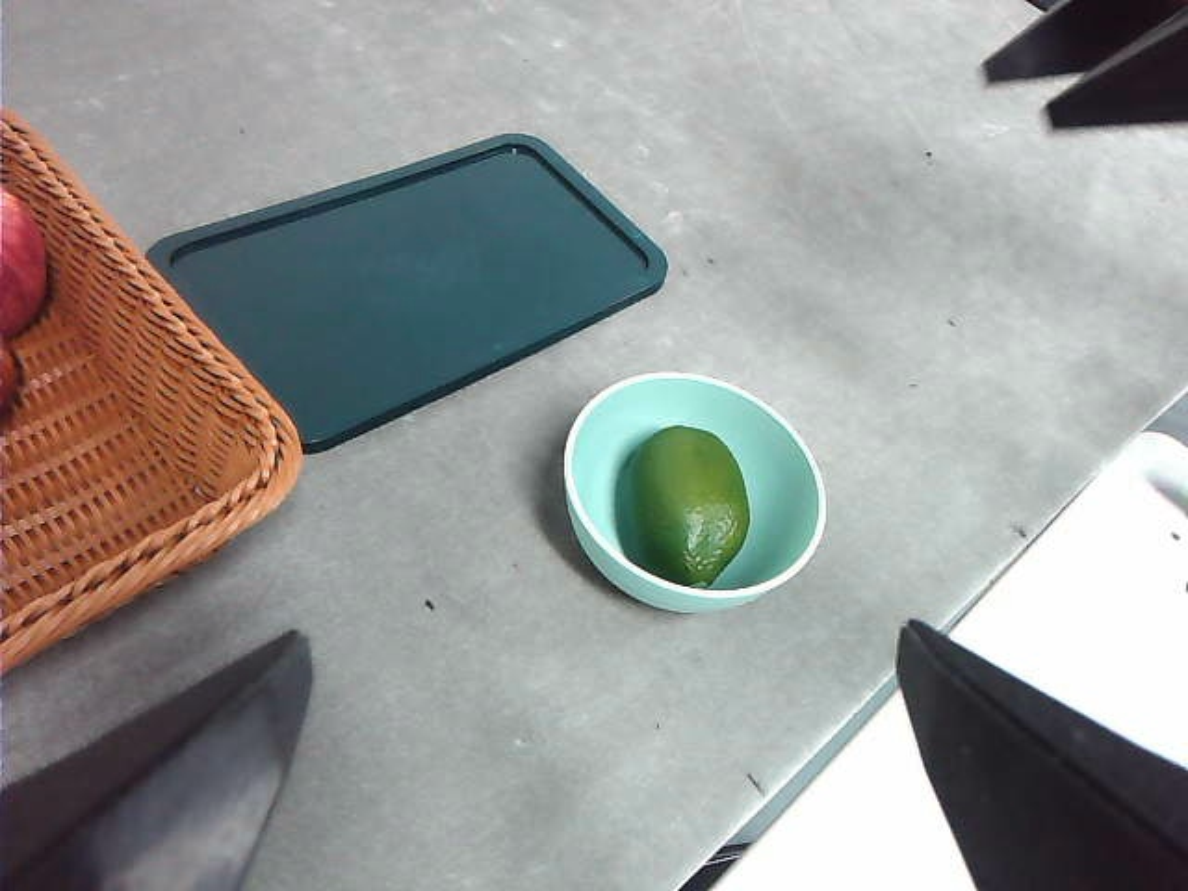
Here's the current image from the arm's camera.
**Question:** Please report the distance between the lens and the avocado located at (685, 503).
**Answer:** About 38.2cm.

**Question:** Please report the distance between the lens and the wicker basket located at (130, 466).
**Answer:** About 37.8cm.

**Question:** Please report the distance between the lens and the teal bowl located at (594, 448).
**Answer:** About 40.9cm.

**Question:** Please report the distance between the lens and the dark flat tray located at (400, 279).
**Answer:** About 48.9cm.

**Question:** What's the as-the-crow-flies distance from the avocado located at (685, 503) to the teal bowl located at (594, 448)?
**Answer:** I get 5.6cm.

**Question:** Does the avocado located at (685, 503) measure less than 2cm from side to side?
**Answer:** no

